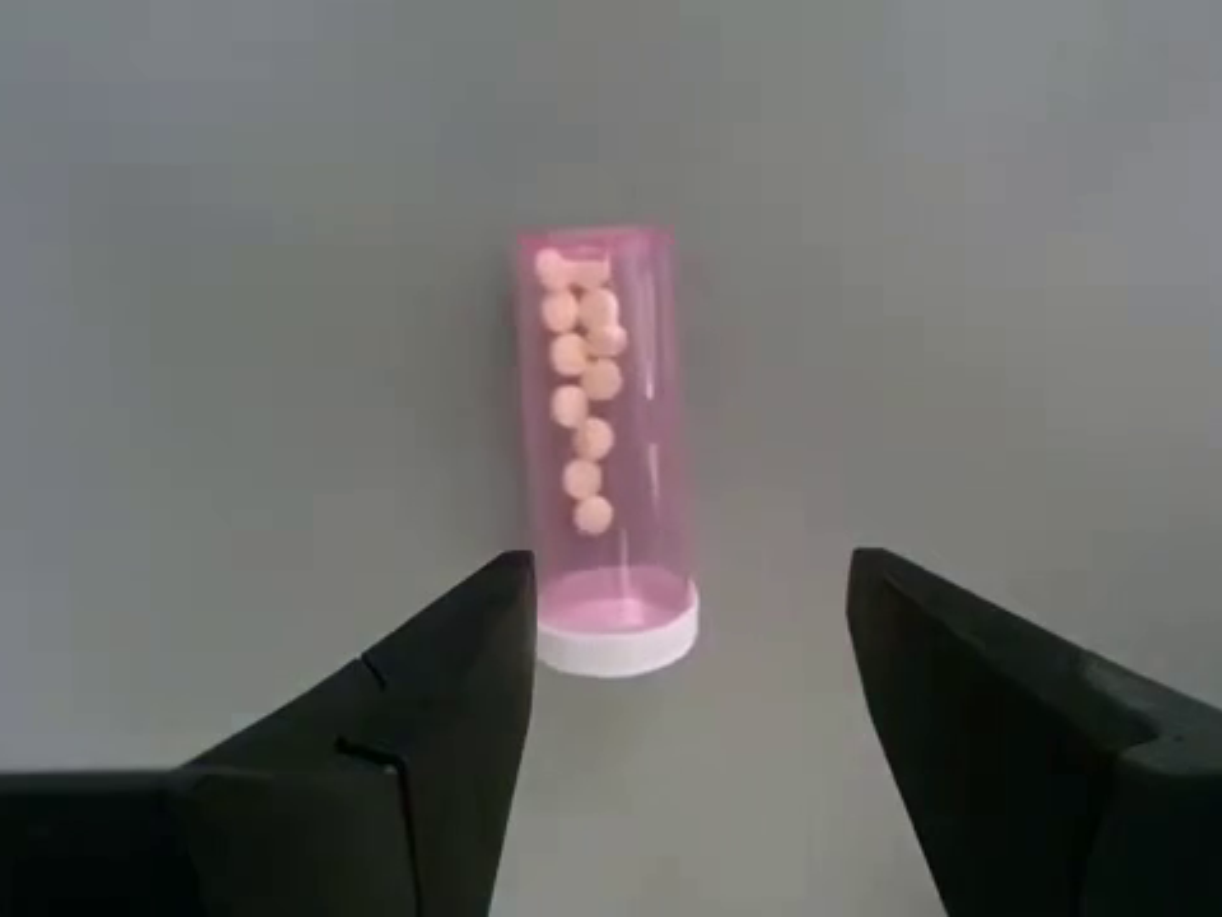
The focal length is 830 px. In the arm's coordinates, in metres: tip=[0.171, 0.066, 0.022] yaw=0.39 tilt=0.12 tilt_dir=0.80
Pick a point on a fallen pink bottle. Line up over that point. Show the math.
Fallen pink bottle: pixel (594, 444)
Where the gripper would land: (690, 534)
Offset right in the image ≈ -0.015 m
Offset up in the image ≈ 0.016 m
Image right, in the arm's axes = (cos(yaw), sin(yaw)) = (cos(0.39), sin(0.39)) = (0.925, 0.380)
Image up, in the arm's axes = (-sin(yaw), cos(yaw)) = (-0.380, 0.925)
Move = offset right × image right + offset up × image up = -0.015 × (0.925, 0.380) + 0.016 × (-0.380, 0.925) = (-0.020, 0.009) m
New position = tip + move = (0.171, 0.066) + (-0.020, 0.009) = (0.151, 0.075) m
Distance to move = √((-0.020)² + 0.009²) = 0.022 m
Lined up before the move (within 0.02 m)? 0.022 ≥ 0.02, so no
